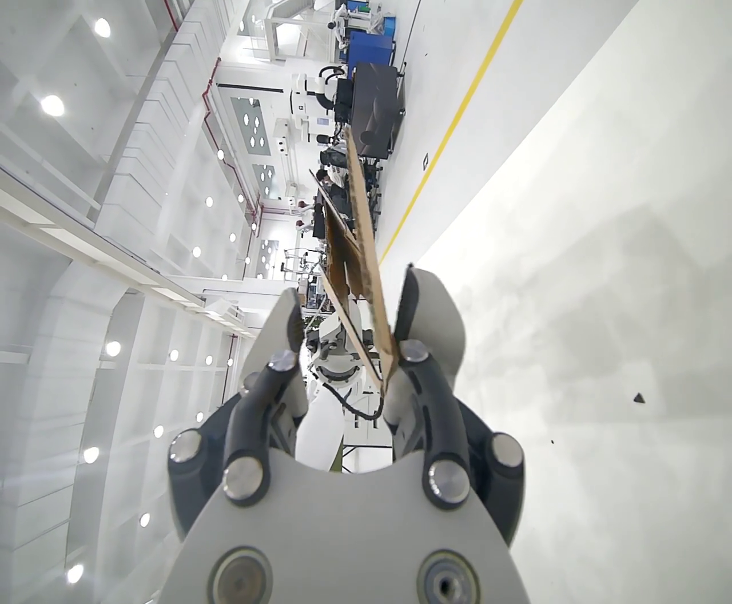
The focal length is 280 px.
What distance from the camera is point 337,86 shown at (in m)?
2.653

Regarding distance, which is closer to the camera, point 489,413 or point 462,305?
point 489,413

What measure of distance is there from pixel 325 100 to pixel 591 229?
3.091 m

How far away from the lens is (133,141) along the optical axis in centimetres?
376.4

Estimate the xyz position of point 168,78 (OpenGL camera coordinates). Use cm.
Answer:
(-317.2, 339.9, -401.0)

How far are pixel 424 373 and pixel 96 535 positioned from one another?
5496 mm

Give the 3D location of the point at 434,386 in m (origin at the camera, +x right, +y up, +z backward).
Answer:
(0.020, -0.028, -0.079)

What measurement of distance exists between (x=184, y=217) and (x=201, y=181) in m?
0.922

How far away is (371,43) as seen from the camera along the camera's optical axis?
9.675 ft

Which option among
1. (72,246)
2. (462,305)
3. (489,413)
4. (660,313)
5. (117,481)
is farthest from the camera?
(117,481)

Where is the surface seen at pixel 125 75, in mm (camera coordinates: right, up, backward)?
(-3560, 3178, -3588)

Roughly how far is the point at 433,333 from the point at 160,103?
5.872 m

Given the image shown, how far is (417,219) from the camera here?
2.217 metres

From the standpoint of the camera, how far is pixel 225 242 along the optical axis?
6.339 metres

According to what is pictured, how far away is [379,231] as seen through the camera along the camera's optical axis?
3.363m

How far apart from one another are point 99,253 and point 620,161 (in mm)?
4564

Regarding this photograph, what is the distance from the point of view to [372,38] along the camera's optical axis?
9.685ft

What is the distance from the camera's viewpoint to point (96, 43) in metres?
2.966

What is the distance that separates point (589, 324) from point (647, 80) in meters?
0.191

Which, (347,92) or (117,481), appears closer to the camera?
(347,92)

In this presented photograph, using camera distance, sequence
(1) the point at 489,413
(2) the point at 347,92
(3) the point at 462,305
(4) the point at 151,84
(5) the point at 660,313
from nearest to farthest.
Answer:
(5) the point at 660,313 < (1) the point at 489,413 < (3) the point at 462,305 < (2) the point at 347,92 < (4) the point at 151,84

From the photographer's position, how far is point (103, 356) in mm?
3610

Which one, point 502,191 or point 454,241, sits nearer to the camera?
point 502,191
